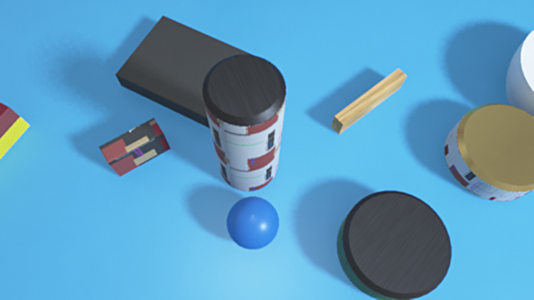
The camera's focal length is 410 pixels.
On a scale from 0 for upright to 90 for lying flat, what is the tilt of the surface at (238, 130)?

0 deg

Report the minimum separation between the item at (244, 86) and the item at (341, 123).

2.4 inches

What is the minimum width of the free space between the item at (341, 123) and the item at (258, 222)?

3.9 inches

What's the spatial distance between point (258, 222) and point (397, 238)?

4.3 inches

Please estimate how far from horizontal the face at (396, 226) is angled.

0 deg

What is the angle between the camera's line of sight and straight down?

24 deg

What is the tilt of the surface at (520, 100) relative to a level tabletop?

78 deg

